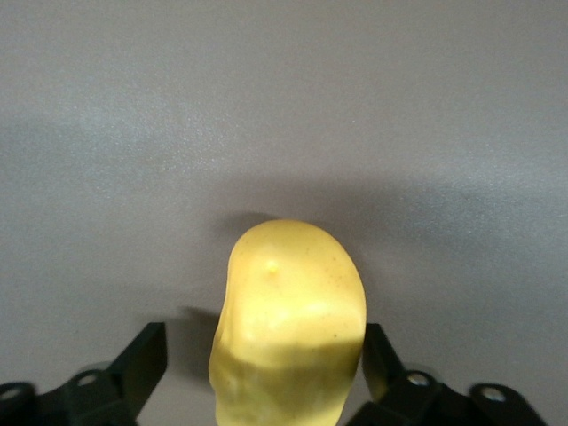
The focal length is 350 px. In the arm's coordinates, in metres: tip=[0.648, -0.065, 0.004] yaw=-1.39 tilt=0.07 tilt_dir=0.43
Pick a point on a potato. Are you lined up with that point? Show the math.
Potato: pixel (289, 328)
Where the gripper would land: (265, 346)
Gap right in the picture: about 0.013 m
Gap up in the picture: about 0.024 m
Picture right, in the arm's axes = (cos(yaw), sin(yaw)) = (cos(-1.39), sin(-1.39)) = (0.180, -0.984)
Picture up, in the arm's axes = (-sin(yaw), cos(yaw)) = (0.984, 0.180)
Move = gap right * picture right + gap up * picture up = 0.013 * (0.180, -0.984) + 0.024 * (0.984, 0.180) = (0.026, -0.008) m
Goal = tip + move = (0.648, -0.065) + (0.026, -0.008) = (0.674, -0.073) m
Distance to move = sqrt(0.026^2 + (-0.008)^2) = 0.027 m
Lined up (within 0.02 m)? 0.027 >= 0.02, so no
